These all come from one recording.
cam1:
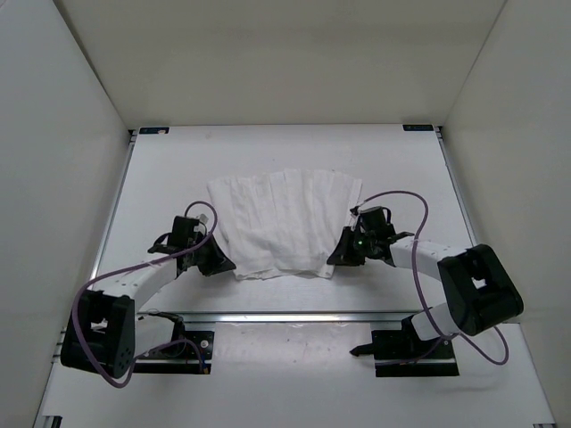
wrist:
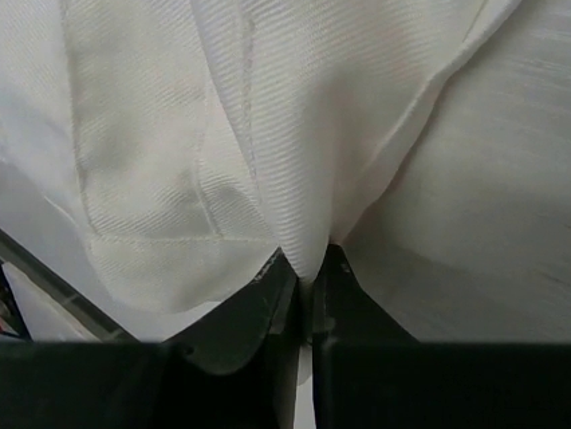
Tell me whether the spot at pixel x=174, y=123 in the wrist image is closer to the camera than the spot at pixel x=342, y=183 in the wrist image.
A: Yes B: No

B

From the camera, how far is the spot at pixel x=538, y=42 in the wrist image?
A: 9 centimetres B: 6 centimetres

A

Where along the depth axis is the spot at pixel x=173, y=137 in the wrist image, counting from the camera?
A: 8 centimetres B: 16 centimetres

B

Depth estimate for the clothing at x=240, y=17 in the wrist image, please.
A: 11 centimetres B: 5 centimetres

A

